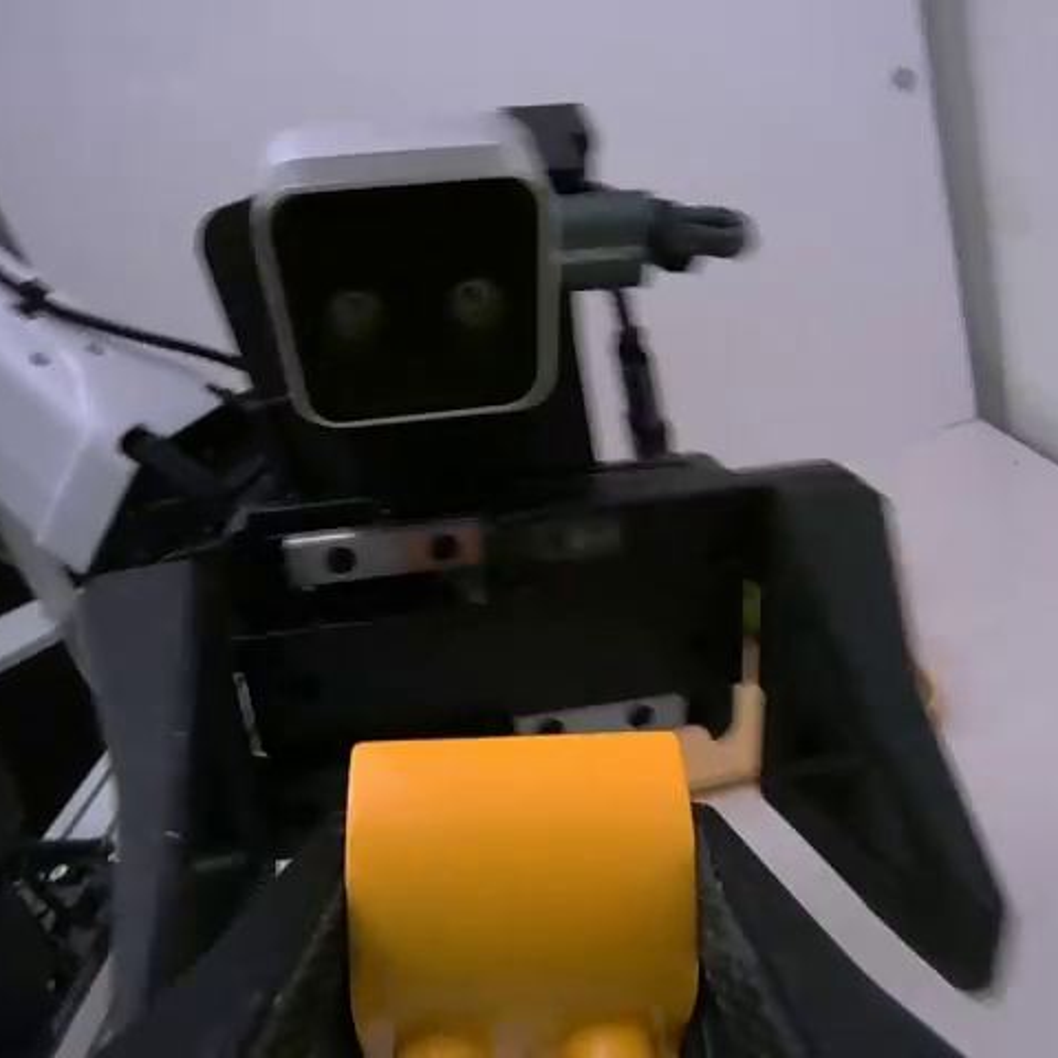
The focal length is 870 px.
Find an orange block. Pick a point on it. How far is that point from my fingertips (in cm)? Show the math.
Where the fingertips would meet: at (522, 856), depth ≈ 9.5 cm
Orange block: at (519, 871), depth ≈ 7.8 cm
Forward = object depth - fingertip depth = 7.8 - 9.5 = -1.7 cm
Right of the fingertips ≈ 0.0 cm
Down from the fingertips ≈ -0.5 cm
Total distance = sqrt(forward^2 + right^2 + down^2) = sqrt((-1.7)^2 + 0.0^2 + (-0.5)^2) = 1.8 cm
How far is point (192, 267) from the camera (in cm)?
74.7
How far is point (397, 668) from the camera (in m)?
0.168
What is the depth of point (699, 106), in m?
0.707
